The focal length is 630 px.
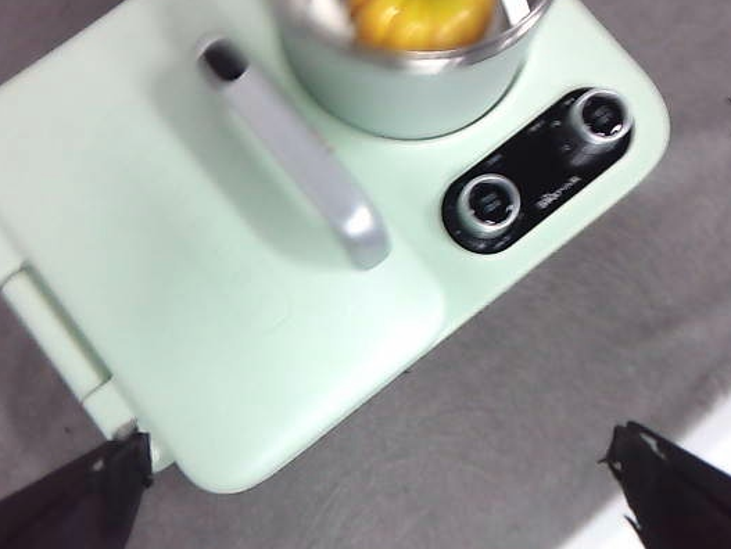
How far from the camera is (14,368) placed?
1.344 feet

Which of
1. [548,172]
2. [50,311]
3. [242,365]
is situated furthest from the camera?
[548,172]

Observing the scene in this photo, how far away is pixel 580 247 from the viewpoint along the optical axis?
0.42 m

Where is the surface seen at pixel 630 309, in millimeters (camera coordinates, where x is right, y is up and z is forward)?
(176, -24, 415)

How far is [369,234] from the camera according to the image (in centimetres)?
30.1

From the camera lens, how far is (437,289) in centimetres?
33.1

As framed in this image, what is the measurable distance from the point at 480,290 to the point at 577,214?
74mm

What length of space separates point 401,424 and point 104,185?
0.22 meters

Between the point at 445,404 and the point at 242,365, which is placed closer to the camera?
the point at 242,365

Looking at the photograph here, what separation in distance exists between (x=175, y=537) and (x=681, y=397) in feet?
1.09

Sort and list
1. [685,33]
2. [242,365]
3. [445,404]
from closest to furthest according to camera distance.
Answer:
[242,365] < [445,404] < [685,33]

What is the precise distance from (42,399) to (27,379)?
1.7cm

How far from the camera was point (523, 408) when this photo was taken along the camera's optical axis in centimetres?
40.2

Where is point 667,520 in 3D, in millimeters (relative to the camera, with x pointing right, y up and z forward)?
(48, -39, 98)

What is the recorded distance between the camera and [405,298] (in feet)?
1.07

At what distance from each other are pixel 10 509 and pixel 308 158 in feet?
0.75

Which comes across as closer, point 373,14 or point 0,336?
point 373,14

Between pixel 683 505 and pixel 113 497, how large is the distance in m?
0.09

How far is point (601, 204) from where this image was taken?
1.215 ft

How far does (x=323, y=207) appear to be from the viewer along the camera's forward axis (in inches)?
11.78

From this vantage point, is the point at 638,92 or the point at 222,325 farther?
the point at 638,92

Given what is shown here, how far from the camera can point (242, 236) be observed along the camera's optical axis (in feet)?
1.09

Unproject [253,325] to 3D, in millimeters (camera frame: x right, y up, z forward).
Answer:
(-58, -26, 325)
